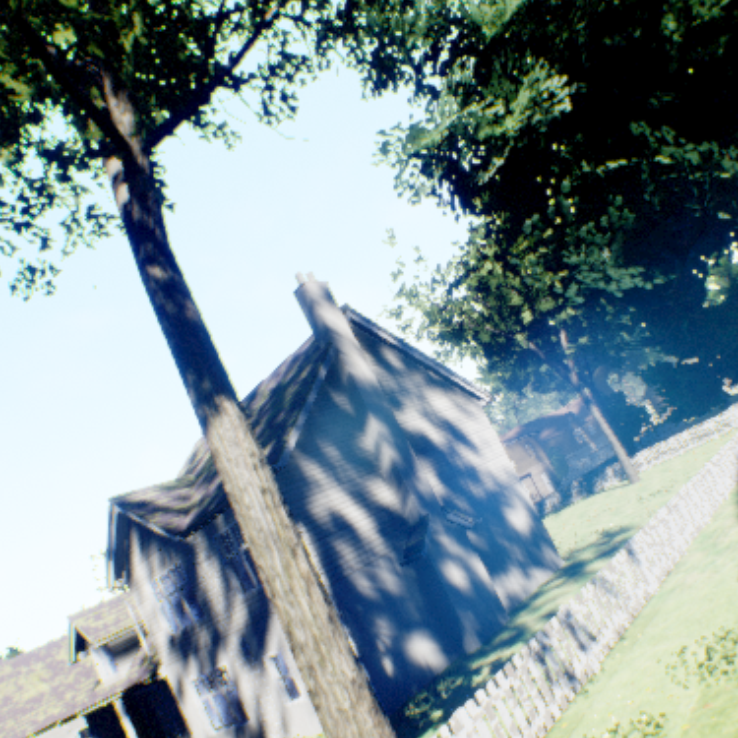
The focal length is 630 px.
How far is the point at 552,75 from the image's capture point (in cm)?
3762

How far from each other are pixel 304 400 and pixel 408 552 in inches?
207

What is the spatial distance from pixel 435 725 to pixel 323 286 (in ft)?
43.9

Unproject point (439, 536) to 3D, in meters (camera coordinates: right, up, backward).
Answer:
(2.19, -5.08, -18.40)

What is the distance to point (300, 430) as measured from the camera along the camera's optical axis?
57.4 feet

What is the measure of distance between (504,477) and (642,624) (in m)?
11.2

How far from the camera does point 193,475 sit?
23973 millimetres

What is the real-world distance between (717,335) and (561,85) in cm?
2482

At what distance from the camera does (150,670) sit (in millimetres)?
23010

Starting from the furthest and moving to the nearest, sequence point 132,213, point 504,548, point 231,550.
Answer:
point 504,548
point 231,550
point 132,213

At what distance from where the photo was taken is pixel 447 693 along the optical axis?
14.3m

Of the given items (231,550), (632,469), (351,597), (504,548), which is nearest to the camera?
(351,597)

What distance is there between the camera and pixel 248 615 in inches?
730

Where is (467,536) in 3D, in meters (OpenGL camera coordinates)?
(3.15, -5.31, -19.12)

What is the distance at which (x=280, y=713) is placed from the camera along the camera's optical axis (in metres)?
18.2

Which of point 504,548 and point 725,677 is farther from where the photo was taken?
point 504,548

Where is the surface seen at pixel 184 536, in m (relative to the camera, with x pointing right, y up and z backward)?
(-5.43, -5.14, -19.46)

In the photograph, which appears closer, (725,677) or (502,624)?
(725,677)

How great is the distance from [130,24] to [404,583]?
1437 cm

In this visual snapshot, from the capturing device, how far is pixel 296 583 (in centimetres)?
707

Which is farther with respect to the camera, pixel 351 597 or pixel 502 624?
pixel 502 624

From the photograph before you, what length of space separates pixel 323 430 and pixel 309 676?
39.1 ft

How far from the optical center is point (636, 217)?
3649 centimetres
